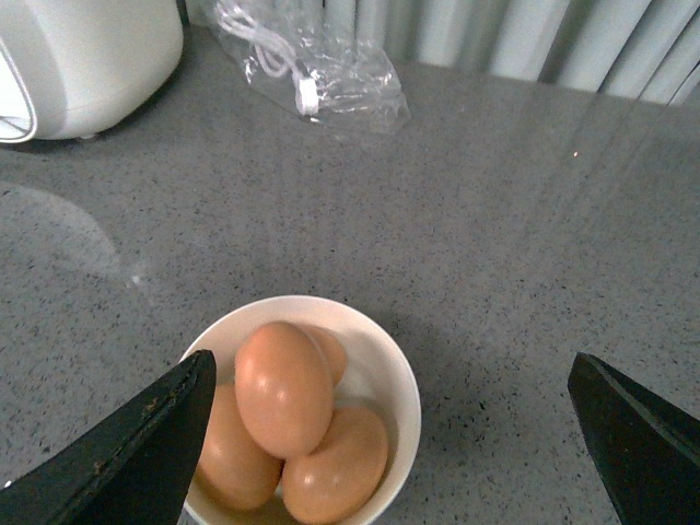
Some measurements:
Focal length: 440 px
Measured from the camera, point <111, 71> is 334mm away.
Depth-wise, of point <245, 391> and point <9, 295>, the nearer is point <245, 391>.
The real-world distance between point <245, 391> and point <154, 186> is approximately 235mm.
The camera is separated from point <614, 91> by 509mm.
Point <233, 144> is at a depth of 394mm.
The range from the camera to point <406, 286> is 309mm.
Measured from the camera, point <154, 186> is 354mm away.
